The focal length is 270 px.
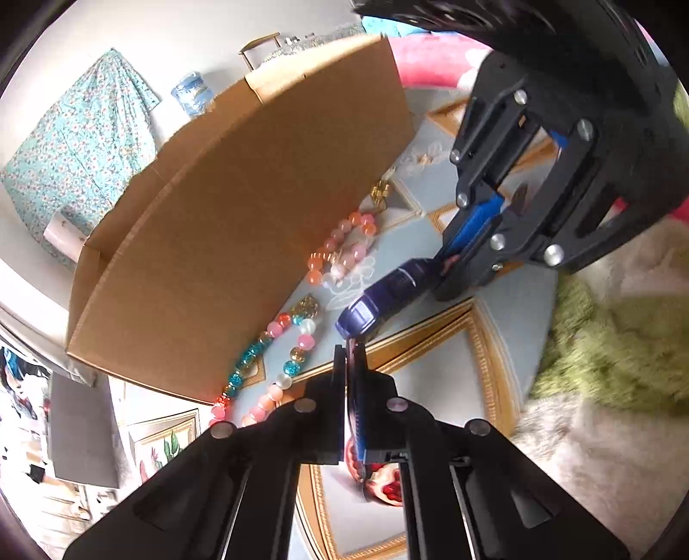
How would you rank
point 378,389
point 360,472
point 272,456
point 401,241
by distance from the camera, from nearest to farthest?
point 272,456, point 378,389, point 360,472, point 401,241

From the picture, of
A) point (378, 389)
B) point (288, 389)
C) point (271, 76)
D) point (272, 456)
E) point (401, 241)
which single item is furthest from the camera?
point (271, 76)

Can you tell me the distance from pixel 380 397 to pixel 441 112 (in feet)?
0.996

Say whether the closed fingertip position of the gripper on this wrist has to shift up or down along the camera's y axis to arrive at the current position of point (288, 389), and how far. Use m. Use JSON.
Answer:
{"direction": "down", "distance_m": 0.027}

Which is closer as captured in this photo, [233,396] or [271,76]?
[233,396]

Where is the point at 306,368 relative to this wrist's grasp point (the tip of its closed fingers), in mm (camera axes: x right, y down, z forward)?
(-24, 15, 30)

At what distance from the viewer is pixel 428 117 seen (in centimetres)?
24.4

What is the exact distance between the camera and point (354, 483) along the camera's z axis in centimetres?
11.5

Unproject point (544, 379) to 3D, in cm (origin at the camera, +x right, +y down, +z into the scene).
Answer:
(10.6, 4.7, 10.5)

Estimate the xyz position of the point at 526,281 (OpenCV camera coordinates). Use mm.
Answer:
(111, -5, 134)

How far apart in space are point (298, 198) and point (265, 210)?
24 mm

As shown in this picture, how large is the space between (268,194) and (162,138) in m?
2.082

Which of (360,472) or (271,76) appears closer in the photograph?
(360,472)

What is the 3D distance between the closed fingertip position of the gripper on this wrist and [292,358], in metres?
0.048

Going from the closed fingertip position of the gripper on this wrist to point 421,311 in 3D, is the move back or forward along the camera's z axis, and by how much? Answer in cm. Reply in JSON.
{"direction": "forward", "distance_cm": 2.2}

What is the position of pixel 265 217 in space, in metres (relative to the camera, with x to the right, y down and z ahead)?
(-0.044, -0.040, 0.137)

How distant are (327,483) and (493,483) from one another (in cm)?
10.7

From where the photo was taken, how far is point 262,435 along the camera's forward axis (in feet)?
0.212

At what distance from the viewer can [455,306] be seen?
14.6cm

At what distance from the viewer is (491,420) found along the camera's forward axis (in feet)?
0.359

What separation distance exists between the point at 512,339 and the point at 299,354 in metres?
0.128

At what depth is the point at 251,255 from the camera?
0.141 meters

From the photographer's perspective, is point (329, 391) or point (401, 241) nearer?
point (329, 391)

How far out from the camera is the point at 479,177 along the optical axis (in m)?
0.100

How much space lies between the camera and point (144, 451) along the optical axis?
0.546ft

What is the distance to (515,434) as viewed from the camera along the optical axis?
0.328ft

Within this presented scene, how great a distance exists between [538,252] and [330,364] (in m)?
0.127
